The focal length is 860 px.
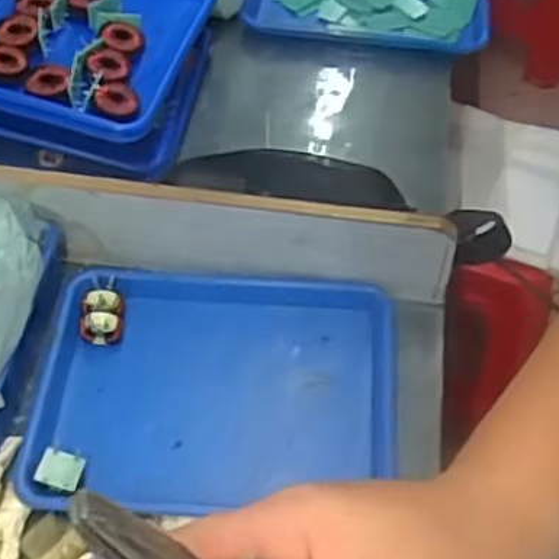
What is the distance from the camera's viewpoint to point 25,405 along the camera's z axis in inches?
32.75

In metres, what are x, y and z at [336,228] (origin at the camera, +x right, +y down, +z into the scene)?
(0.055, -0.051, 0.829)

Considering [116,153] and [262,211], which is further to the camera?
[116,153]

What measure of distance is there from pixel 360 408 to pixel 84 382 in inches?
10.46

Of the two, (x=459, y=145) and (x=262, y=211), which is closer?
(x=262, y=211)

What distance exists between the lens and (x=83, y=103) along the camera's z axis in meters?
0.878

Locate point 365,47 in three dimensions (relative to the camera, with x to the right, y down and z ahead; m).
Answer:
(0.117, -0.318, 1.146)

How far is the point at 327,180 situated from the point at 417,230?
0.122 m

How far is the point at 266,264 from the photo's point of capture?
2.929 ft

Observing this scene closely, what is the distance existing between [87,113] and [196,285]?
0.687ft

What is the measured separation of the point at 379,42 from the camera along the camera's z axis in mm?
1150

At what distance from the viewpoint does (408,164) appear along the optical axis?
105.7cm

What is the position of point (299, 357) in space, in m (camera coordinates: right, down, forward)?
(0.021, 0.077, 0.869)

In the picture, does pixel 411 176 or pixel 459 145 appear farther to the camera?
pixel 459 145

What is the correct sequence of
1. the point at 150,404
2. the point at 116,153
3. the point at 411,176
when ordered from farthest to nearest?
the point at 411,176, the point at 116,153, the point at 150,404

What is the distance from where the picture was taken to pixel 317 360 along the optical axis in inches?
34.14

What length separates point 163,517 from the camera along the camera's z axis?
0.751 meters

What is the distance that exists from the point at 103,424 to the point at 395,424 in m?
0.274

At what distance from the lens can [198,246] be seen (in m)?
0.885

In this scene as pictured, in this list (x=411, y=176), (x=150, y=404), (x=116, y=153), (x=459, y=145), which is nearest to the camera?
(x=150, y=404)

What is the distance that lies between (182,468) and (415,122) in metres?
0.523

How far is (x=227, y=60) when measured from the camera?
1160 millimetres

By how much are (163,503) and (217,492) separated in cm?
4.9
